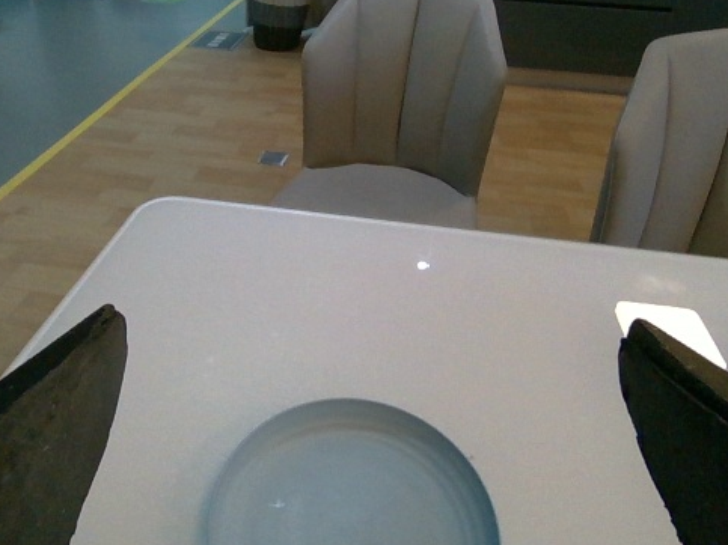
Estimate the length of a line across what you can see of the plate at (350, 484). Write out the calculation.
Actual span ≈ 19.7 cm
Edge pixels: (216, 478), (478, 478)
Span in pixels = 478 - 216 = 262 px
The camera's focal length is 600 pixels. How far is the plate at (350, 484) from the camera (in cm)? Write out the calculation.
Depth = focal length · actual span / span in pixels = 600 · 19.7 / 262 = 45.1 cm
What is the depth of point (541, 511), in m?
0.437
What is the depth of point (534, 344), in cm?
60.0
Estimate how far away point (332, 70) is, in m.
1.160
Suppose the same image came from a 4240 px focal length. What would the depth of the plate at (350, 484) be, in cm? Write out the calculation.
Depth = focal length · actual span / span in pixels = 4240 · 19.7 / 262 = 318.8 cm
